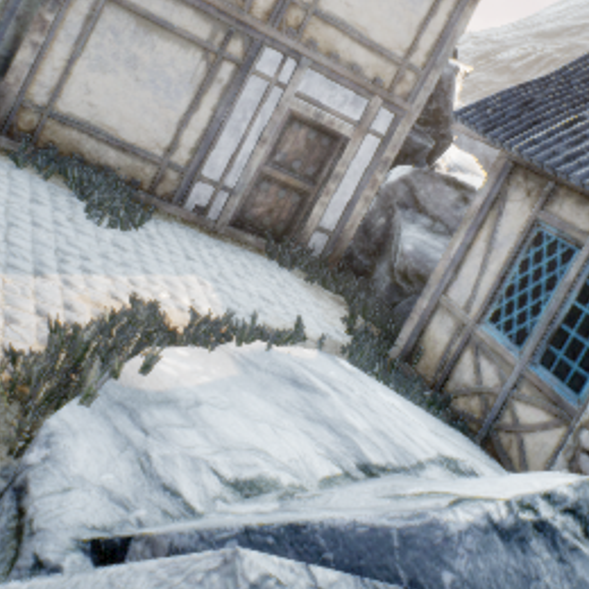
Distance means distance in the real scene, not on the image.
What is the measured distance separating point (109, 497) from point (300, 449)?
5.74 feet

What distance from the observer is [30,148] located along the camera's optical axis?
31.3 ft

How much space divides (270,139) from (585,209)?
4861 mm

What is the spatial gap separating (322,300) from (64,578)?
8.05 metres

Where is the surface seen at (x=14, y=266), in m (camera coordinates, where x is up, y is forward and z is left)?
(0.30, 6.46, 2.47)

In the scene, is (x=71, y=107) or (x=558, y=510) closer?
(x=558, y=510)

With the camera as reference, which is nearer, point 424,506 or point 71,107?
point 424,506

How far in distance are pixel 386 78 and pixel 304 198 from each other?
230 centimetres

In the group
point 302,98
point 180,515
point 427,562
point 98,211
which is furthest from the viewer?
point 302,98

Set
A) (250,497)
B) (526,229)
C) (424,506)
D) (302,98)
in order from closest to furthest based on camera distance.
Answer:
(424,506), (250,497), (526,229), (302,98)

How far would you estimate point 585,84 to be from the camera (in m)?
8.52

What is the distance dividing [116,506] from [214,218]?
777 centimetres

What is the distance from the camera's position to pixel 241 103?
10.3 metres

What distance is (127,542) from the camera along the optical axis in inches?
118

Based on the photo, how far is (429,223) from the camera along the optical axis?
39.6ft

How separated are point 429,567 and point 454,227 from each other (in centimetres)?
946

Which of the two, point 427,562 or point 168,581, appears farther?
point 427,562

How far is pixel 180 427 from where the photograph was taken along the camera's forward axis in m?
4.62

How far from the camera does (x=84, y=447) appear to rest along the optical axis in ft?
13.1

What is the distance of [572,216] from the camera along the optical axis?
24.9ft

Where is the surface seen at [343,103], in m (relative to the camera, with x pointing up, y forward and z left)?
(3.01, 10.87, -0.76)

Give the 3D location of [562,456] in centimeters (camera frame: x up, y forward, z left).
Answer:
(-105, 538, -186)

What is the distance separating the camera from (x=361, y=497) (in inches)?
137
